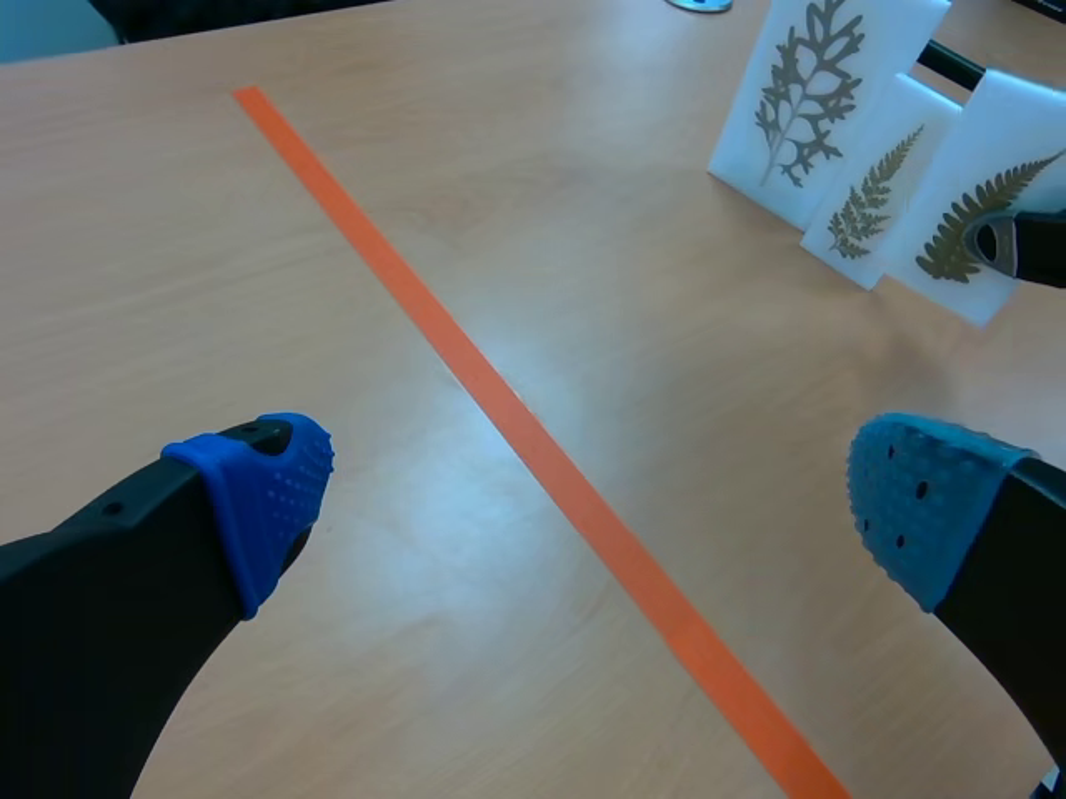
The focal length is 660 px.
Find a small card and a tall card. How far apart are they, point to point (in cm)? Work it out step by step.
Small card: pixel (875, 193), depth: about 36.7 cm
Tall card: pixel (811, 99), depth: about 38.0 cm
Difference across the image: about 6.7 cm
Depth difference = 38.0 - 36.7 = 1.3 cm
Total distance = sqrt(difference across the image^2 + depth difference^2) = sqrt(6.7^2 + 1.3^2) = 6.8 cm
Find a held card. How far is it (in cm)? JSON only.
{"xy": [986, 207], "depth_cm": 31.1}
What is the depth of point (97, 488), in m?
0.269
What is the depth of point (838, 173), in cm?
38.5
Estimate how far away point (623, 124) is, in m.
0.454
